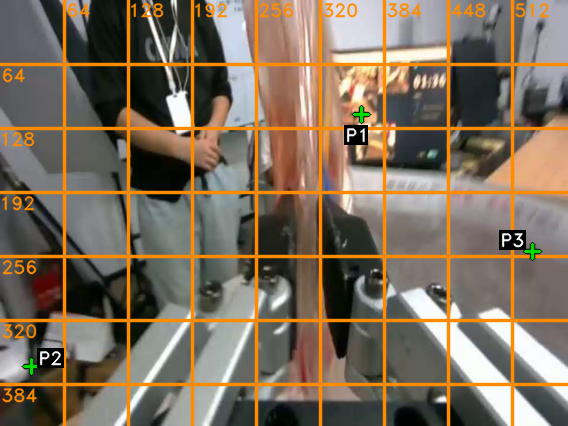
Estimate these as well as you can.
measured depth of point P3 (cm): 23
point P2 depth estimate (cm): 87
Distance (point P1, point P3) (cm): 106
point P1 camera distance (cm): 122
